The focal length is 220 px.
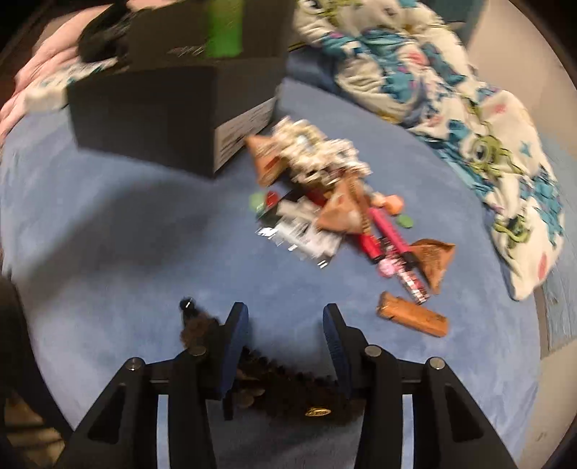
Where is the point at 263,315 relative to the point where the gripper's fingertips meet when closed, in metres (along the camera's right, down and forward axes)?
(-0.016, 0.010, 0.021)

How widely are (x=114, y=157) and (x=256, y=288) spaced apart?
271 millimetres

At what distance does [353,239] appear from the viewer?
20.5 cm

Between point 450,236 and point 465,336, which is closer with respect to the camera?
point 465,336

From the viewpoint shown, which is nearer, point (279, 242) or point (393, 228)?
point (279, 242)

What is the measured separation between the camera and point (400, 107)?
0.459 meters

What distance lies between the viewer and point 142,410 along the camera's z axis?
0.045 meters

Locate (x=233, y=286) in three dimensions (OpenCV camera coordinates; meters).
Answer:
(-0.037, 0.028, 0.159)

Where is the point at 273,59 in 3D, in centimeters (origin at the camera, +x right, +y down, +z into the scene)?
(-1.4, -22.7, 19.2)

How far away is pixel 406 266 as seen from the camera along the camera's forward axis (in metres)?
0.190

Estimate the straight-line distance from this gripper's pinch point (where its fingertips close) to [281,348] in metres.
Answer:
0.032

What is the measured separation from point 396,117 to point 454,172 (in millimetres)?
226

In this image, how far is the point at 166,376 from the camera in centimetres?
6.5

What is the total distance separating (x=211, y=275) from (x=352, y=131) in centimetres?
37.2

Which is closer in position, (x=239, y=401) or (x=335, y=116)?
(x=239, y=401)

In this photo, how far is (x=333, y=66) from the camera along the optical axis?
1.594ft

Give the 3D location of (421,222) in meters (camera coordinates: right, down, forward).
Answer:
(0.179, -0.034, 0.248)

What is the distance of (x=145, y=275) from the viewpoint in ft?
0.485

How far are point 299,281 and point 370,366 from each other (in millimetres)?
105

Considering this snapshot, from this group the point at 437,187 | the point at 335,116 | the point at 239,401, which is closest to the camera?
the point at 239,401

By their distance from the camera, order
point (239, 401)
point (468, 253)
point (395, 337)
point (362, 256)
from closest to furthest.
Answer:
point (239, 401), point (395, 337), point (362, 256), point (468, 253)

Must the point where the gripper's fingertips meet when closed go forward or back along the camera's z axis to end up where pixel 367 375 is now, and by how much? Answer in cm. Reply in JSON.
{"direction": "back", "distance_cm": 6.3}

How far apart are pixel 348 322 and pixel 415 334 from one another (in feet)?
0.226

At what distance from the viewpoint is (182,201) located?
0.643 feet

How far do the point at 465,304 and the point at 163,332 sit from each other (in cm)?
29.8

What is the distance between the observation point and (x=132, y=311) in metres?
0.130

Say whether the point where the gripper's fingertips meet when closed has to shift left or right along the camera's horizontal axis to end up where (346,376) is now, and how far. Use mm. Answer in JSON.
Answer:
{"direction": "right", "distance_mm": 22}
